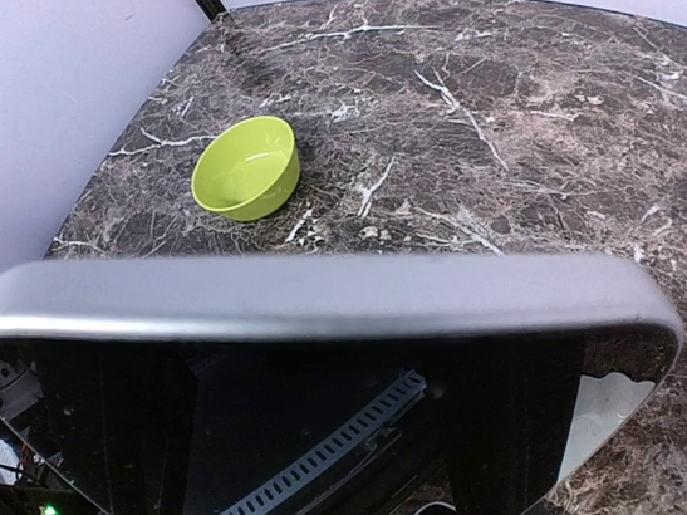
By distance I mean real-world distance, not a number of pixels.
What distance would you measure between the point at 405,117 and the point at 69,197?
0.55 m

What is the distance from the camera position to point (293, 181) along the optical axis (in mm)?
391

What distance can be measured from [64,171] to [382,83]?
1.713 ft

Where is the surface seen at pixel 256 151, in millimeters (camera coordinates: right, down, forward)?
(-90, -111, 436)

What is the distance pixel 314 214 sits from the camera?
15.70 inches

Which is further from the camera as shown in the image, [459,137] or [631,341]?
[459,137]

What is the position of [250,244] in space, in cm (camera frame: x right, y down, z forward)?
(-9.0, -1.3, 41.0)

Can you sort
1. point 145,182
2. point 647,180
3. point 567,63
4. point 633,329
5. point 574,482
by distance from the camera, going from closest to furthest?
point 633,329
point 574,482
point 647,180
point 567,63
point 145,182

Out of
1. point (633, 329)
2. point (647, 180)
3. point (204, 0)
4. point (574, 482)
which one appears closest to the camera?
point (633, 329)

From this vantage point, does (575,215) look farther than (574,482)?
Yes

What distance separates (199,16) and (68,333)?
2.899 ft

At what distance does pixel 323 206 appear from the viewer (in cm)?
40.0

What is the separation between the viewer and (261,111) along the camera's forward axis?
1.647 ft

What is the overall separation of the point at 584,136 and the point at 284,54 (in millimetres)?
403

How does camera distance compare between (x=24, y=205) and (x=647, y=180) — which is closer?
(x=647, y=180)

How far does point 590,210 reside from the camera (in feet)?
1.01

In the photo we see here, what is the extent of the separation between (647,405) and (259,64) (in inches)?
23.25

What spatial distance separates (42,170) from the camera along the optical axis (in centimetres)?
55.9

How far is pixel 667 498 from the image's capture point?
0.20m

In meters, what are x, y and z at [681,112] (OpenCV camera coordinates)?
(0.325, -0.141, 0.311)

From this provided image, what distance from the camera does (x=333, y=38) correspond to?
1.731 feet

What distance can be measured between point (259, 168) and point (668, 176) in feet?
1.28

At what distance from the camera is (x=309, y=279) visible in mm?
43
